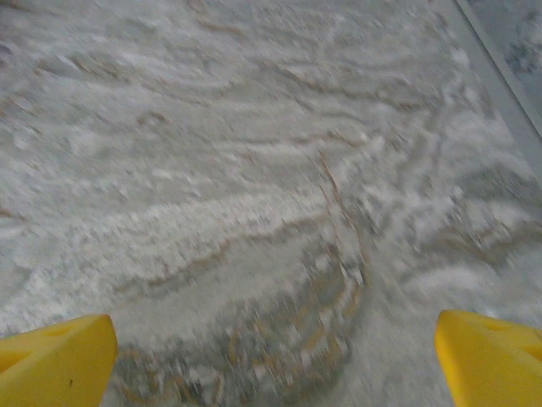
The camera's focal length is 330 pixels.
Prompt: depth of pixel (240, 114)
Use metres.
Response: 0.196 metres.

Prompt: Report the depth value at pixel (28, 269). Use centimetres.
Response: 14.0 centimetres.

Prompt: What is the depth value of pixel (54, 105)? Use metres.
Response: 0.179 metres.

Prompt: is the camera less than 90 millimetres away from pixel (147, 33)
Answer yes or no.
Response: No.

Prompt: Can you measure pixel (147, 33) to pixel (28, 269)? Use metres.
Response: 0.161 metres.

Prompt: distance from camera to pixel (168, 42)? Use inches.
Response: 8.4 inches.

